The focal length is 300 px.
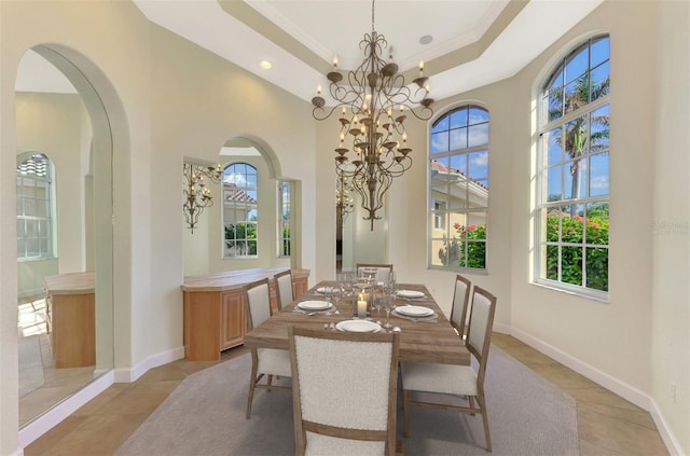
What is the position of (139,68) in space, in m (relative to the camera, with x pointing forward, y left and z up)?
(2.73, 1.89, 1.47)

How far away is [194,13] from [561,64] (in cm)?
380

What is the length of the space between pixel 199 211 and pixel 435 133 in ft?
15.6

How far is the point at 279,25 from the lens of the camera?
318 cm

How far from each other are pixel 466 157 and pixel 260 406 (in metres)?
4.04

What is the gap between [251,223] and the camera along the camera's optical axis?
6812 mm

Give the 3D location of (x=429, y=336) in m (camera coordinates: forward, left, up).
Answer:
(1.69, -0.48, -0.62)

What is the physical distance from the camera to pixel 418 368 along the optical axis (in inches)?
75.4

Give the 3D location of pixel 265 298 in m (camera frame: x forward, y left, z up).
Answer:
(2.44, 0.65, -0.57)

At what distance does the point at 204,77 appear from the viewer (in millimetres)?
3246

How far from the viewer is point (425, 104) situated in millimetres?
2320

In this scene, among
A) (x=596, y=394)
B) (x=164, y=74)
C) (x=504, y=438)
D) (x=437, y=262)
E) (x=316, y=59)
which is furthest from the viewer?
(x=437, y=262)

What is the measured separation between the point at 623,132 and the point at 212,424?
12.7ft

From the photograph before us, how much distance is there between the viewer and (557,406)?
227 centimetres

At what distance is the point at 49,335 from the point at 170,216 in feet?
4.31

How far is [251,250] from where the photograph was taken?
6.78 meters

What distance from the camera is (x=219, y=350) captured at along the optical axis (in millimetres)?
3074

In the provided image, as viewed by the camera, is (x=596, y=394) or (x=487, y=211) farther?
(x=487, y=211)

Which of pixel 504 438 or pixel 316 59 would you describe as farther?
pixel 316 59

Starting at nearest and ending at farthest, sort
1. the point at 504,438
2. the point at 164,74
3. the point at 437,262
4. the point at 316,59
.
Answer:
the point at 504,438 < the point at 164,74 < the point at 316,59 < the point at 437,262

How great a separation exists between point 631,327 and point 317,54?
4.15 meters

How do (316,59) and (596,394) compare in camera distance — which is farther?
(316,59)

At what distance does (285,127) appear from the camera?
4.22 meters
